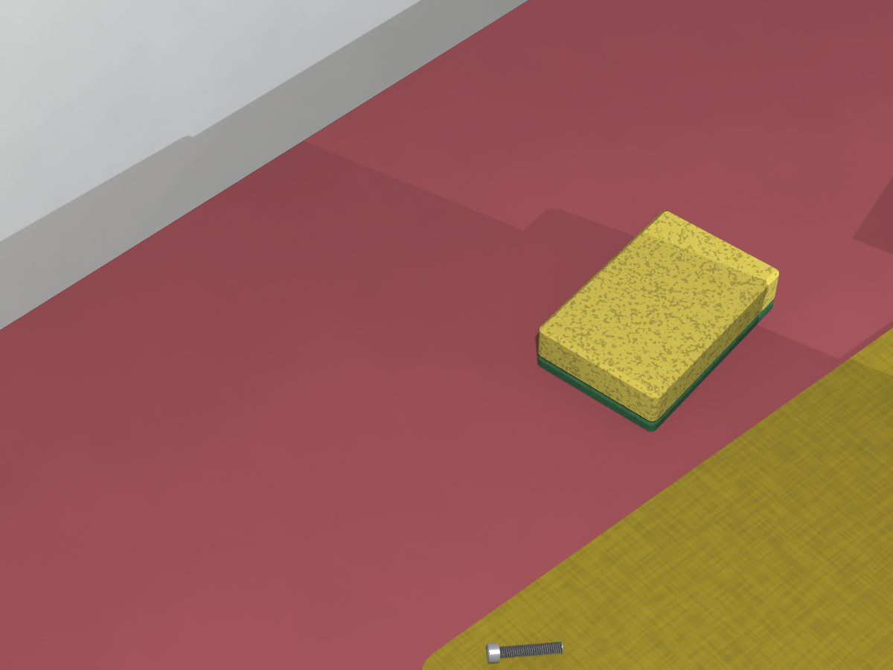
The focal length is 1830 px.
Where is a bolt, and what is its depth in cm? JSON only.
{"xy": [522, 650], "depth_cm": 72.8}
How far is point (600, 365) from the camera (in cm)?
80.8
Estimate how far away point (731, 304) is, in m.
0.831
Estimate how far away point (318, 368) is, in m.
0.839
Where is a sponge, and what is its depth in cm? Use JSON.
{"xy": [657, 319], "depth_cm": 82.4}
